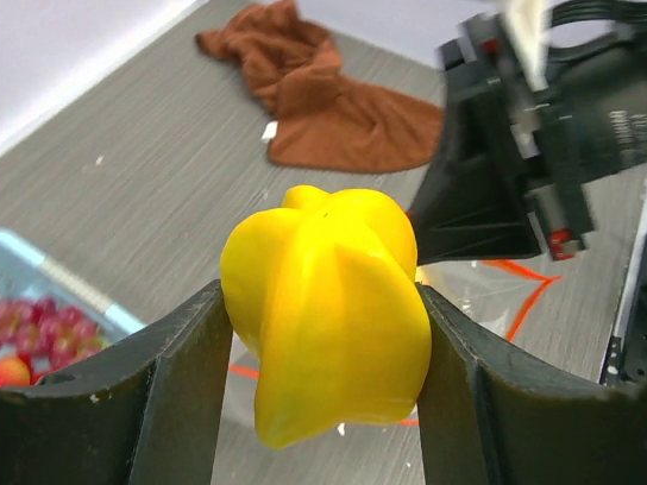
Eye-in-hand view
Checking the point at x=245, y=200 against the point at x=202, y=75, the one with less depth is the point at x=245, y=200.
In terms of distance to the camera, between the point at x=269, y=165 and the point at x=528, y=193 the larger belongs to the point at x=269, y=165.
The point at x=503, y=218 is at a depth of 0.227 m.
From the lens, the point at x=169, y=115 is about 0.613 m away.
